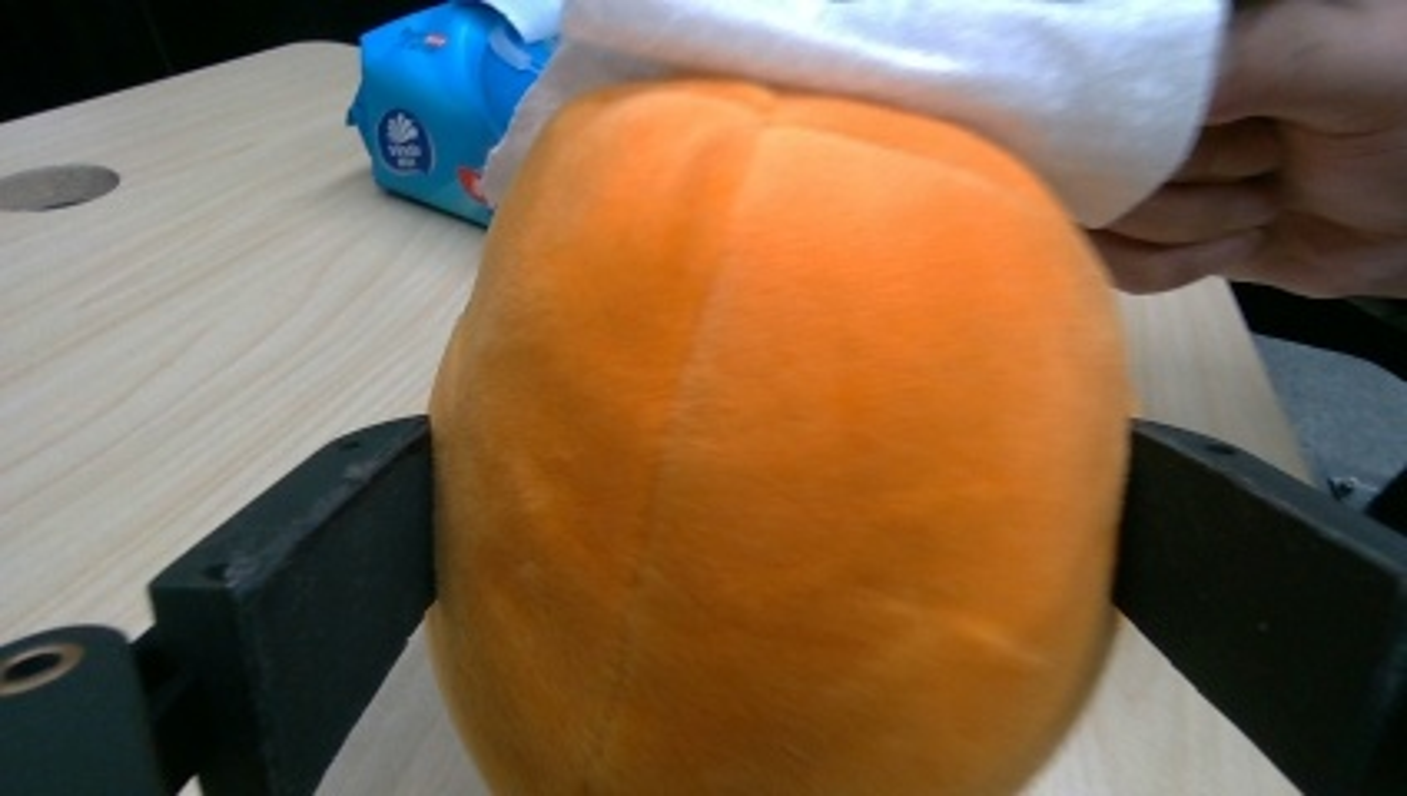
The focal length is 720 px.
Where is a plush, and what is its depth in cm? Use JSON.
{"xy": [778, 406], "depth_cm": 6.5}
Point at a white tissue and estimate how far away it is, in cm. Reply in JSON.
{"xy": [1076, 77], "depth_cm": 9.0}
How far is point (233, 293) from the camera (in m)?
0.27
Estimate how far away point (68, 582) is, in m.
0.17
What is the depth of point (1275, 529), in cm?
7.0
